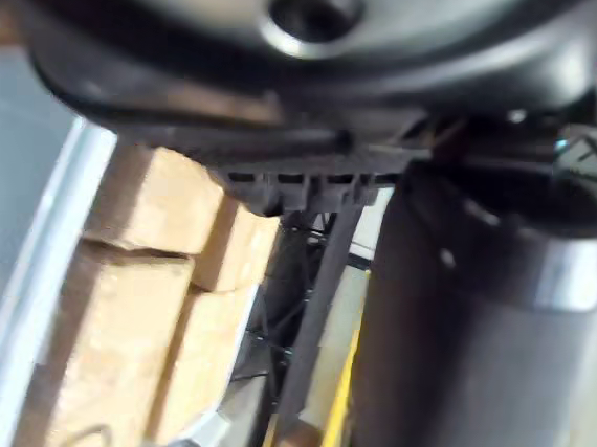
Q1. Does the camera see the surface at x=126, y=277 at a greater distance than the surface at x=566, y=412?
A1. yep

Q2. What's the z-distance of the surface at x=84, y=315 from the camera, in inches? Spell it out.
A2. thirteen inches

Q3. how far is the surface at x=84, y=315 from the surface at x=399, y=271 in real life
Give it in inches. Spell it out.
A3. fourteen inches

